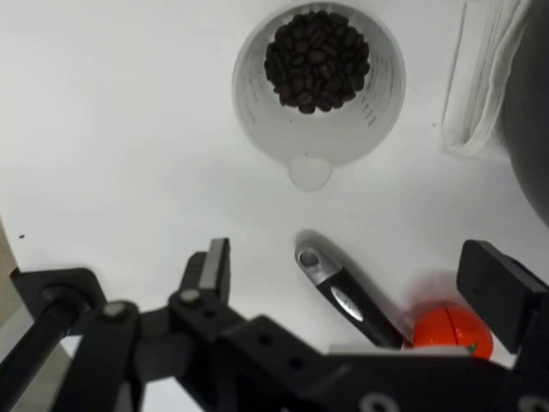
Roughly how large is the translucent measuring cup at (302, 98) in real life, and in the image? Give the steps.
True size ≈ 11.4 cm
Endpoints: (254, 143), (383, 25)
Size in pixels = √((383 - 254)² + (143 - 25)²) = 175 px
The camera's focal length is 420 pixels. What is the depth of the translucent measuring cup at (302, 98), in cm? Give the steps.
Depth = focal length · true size / size in pixels = 420 · 11.4 / 175 = 27.4 cm
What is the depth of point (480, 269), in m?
0.148
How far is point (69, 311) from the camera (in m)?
0.390
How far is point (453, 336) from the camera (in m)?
0.313
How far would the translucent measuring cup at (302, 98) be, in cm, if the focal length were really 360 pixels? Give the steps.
Depth = focal length · true size / size in pixels = 360 · 11.4 / 175 = 23.5 cm
